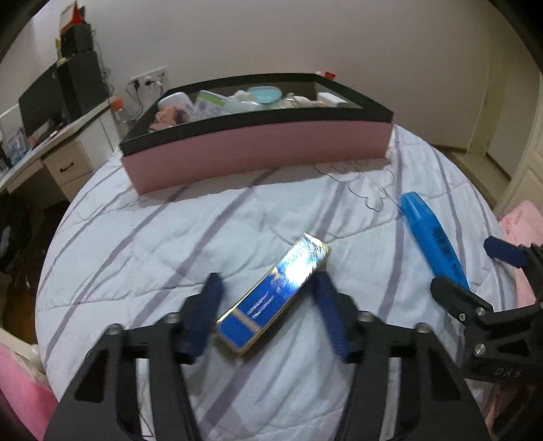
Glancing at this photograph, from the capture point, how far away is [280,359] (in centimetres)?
8.7

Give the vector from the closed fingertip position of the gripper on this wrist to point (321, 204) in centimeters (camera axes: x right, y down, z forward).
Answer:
(4.4, -5.0, 2.9)

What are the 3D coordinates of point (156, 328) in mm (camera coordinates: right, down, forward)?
(-44, 43, 68)

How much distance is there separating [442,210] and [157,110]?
35.9 centimetres

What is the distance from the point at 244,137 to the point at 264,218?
73mm

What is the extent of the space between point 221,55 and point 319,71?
63.2 cm

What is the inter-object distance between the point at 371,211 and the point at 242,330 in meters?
0.13

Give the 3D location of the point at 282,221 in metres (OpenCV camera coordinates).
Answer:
(0.011, -0.001, 0.149)

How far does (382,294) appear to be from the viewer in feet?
0.35

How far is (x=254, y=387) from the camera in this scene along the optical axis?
0.08m

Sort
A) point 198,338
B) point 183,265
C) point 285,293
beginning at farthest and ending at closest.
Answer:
1. point 183,265
2. point 285,293
3. point 198,338

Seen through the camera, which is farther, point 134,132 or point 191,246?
point 134,132

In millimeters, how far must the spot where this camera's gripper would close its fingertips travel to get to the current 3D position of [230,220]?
49

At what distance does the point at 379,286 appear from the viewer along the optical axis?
4.40 inches

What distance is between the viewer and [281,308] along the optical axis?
0.10 m

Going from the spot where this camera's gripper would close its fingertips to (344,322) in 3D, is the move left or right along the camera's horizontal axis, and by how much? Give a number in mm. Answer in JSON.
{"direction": "right", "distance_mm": 32}

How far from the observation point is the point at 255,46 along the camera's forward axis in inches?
35.21

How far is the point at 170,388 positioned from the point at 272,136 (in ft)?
0.60

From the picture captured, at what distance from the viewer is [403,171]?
188mm

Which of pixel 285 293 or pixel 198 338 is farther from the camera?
pixel 285 293

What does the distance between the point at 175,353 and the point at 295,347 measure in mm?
58

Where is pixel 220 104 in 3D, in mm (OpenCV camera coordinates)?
(-42, -109, 167)

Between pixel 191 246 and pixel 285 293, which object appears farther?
pixel 191 246

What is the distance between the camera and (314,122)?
167 mm

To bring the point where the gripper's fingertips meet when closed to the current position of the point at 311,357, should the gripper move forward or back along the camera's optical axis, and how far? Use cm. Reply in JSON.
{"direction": "back", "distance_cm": 4.3}

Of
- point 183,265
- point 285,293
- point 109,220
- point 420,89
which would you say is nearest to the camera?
point 285,293

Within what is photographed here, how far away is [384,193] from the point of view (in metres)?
0.17
